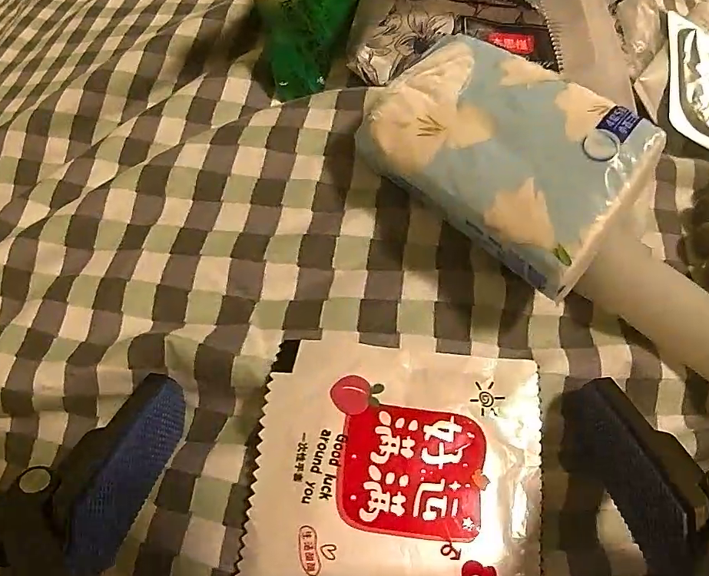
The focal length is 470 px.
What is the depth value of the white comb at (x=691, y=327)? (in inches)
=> Approx. 4.2 inches
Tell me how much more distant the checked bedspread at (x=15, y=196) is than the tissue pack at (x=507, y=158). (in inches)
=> Approx. 1.3 inches
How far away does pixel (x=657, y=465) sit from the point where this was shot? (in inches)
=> Approx. 2.7 inches
